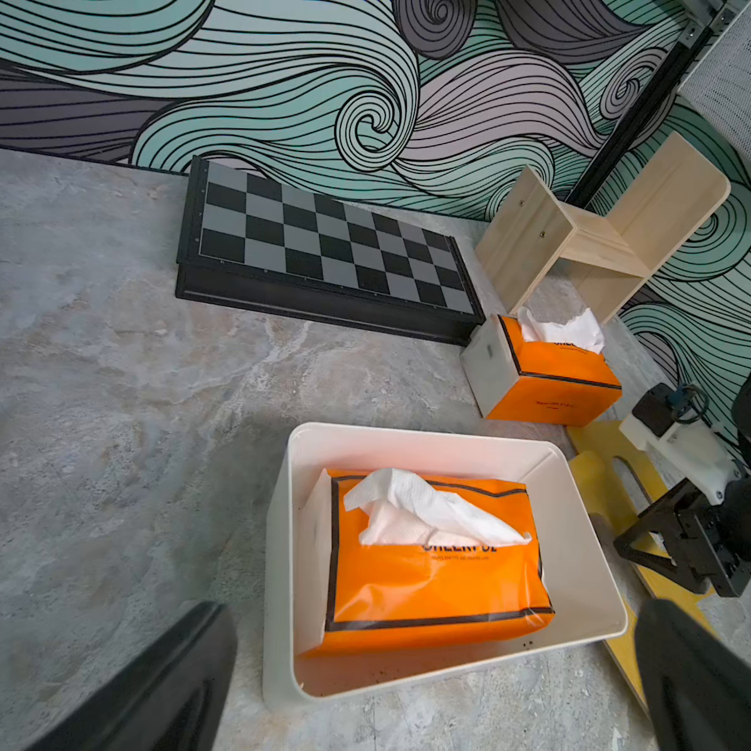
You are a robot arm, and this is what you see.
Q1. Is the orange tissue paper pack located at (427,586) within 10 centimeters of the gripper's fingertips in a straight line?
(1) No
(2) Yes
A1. (1) No

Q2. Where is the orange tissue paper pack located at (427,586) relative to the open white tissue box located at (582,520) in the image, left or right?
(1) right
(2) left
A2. (2) left

